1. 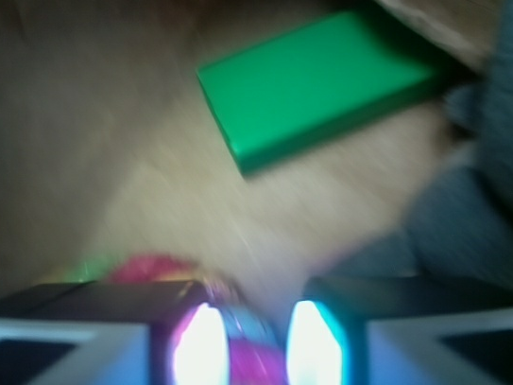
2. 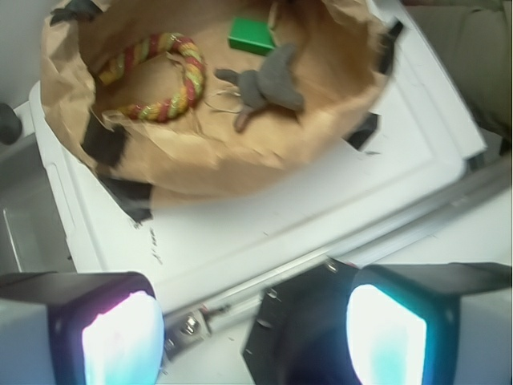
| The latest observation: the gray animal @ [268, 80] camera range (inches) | 9.2 |
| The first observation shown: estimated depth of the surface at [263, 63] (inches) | 3.1 |
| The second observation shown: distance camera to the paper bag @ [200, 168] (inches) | 5.7 |
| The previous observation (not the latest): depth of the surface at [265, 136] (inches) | 2.9 |
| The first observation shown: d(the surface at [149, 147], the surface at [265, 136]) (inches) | 1.4 |
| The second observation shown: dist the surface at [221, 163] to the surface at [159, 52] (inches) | 8.1 |
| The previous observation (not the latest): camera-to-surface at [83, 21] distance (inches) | 2.9 |
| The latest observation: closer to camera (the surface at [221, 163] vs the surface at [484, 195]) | surface at [221, 163] |
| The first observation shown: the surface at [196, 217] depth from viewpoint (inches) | 3.2 |
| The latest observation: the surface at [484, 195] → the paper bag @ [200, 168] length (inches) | 11.4 |
